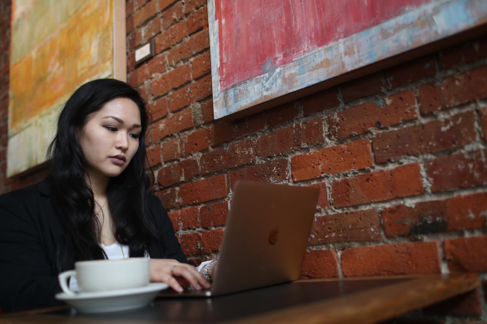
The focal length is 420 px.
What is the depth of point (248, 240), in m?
0.965
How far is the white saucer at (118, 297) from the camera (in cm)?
72.4
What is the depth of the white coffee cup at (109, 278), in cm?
73.9
